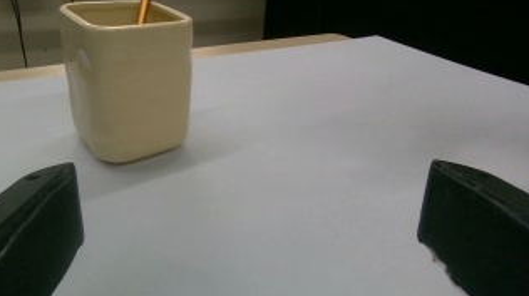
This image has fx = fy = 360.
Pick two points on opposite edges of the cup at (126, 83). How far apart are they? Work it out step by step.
Real size ≈ 13.6 cm
Opposite edges: (126, 0), (126, 161)
Size in pixels = 161 − 0 = 161 px
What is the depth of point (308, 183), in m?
0.293
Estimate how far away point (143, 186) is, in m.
0.274
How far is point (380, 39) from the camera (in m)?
0.695
